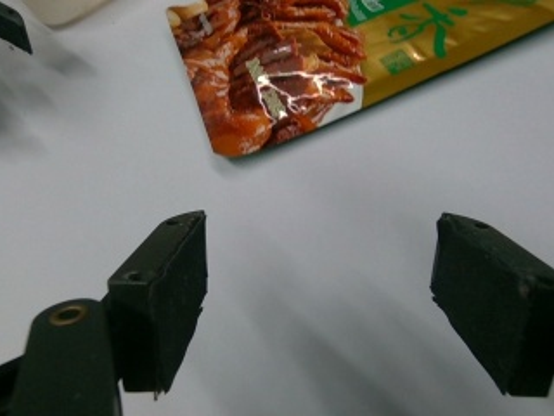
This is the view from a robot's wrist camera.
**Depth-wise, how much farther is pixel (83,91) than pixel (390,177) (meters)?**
0.099

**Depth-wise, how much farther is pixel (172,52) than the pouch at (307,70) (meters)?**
0.061

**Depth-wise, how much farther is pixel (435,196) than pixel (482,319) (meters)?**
0.069

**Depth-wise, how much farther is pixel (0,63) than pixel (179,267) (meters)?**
0.230

